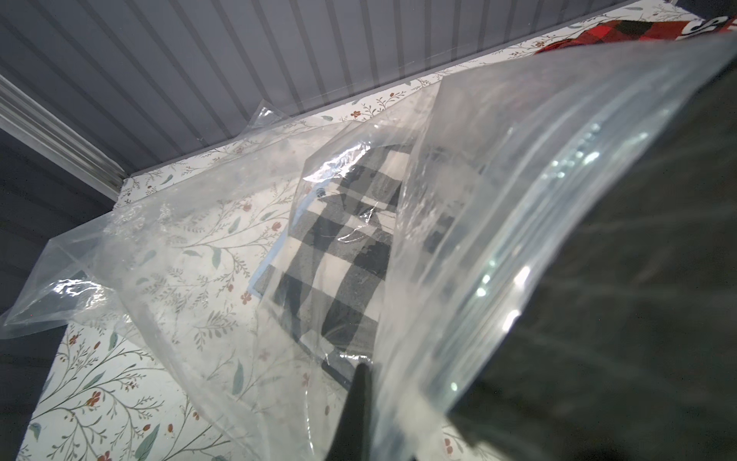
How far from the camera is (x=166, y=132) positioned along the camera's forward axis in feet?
1.703

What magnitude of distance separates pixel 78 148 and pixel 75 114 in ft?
0.204

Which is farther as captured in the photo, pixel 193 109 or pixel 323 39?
pixel 193 109

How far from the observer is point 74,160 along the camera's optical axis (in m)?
0.489

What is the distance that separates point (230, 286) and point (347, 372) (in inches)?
8.17

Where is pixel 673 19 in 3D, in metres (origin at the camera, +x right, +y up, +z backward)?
(0.549, 0.353, -0.462)

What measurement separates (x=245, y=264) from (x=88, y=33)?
1.318ft

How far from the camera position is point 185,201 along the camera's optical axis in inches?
18.13

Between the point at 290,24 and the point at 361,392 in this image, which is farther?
the point at 290,24

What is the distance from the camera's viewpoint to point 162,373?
31.5cm

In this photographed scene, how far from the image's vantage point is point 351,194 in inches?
13.46

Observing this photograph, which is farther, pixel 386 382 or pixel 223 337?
pixel 223 337

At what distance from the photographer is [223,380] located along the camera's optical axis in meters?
0.296

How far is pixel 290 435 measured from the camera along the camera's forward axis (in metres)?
0.253

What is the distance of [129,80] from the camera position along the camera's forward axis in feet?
1.438

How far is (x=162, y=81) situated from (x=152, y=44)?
0.056 metres

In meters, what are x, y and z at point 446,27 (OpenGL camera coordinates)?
(0.147, 0.355, -0.483)

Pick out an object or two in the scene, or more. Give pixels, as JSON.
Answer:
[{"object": "ribbed zip band", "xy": [518, 224]}]
